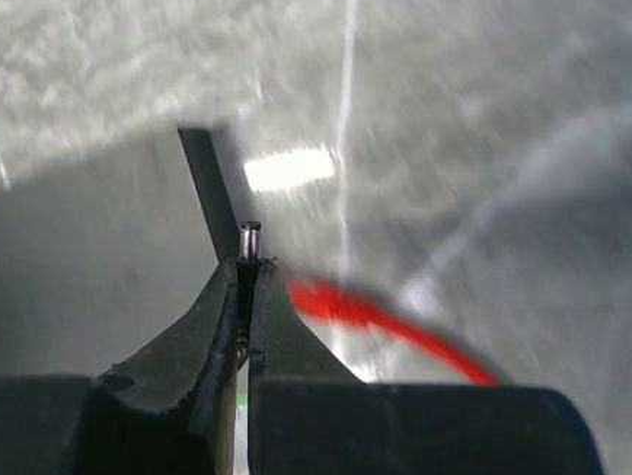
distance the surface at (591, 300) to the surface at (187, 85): 16 centimetres
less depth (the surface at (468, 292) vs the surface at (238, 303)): the surface at (238, 303)
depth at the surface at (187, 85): 21 centimetres
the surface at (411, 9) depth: 19 centimetres
